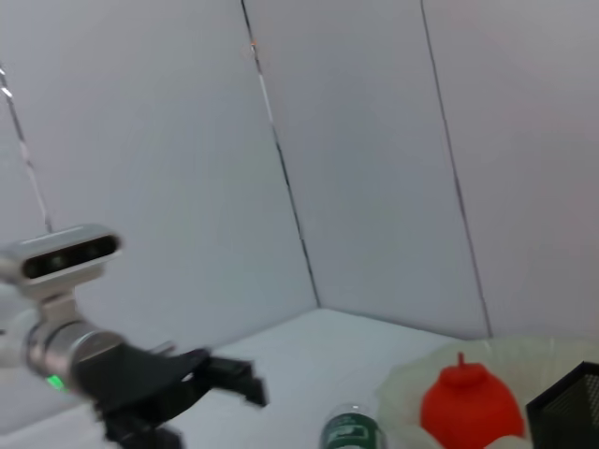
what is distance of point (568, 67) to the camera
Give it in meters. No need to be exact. 0.54 m.
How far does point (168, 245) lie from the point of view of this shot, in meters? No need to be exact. 0.93 m.
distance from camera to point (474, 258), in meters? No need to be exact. 0.71 m.
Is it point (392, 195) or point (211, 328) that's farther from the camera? Point (211, 328).
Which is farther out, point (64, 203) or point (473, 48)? Point (64, 203).
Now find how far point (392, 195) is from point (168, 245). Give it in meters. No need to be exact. 0.38 m.
